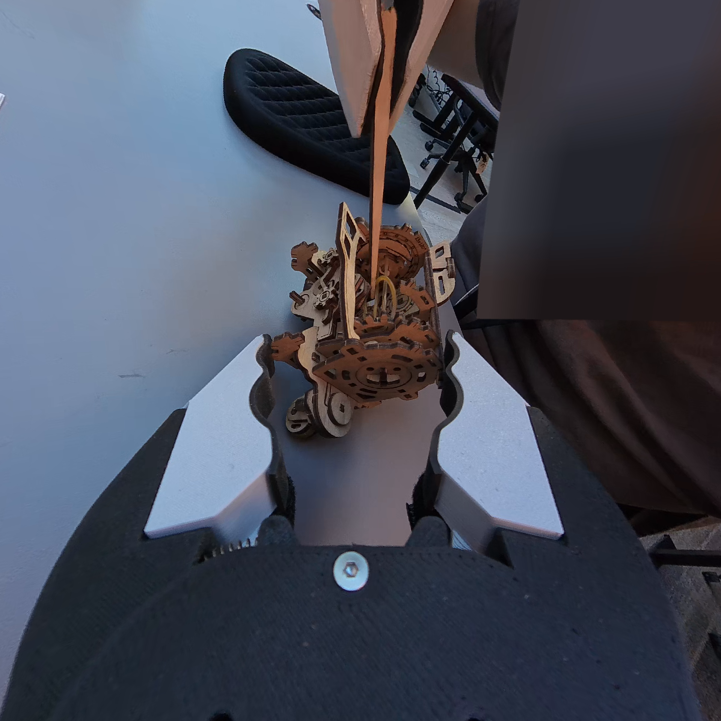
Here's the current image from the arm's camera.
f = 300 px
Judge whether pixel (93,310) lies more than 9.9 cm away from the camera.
Yep.

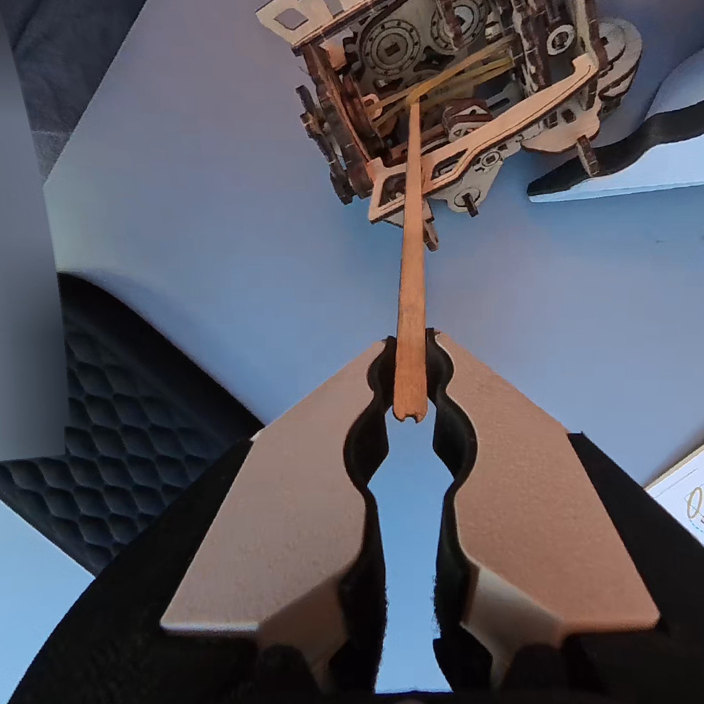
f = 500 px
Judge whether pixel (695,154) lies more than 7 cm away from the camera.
Yep.

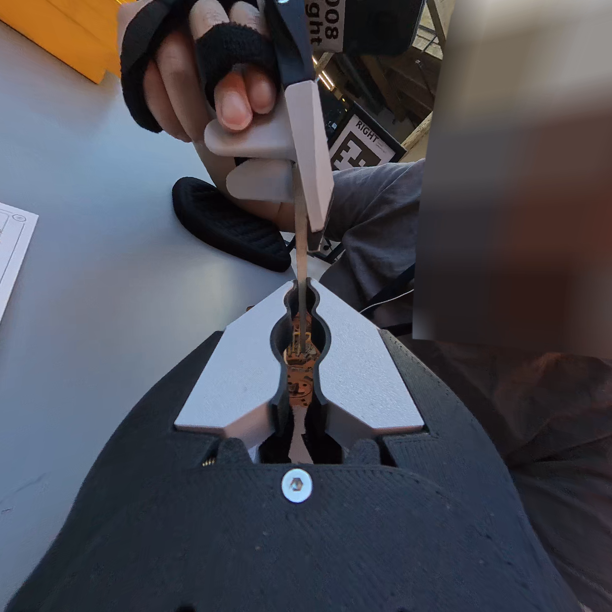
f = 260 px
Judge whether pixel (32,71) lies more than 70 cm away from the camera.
Nope.

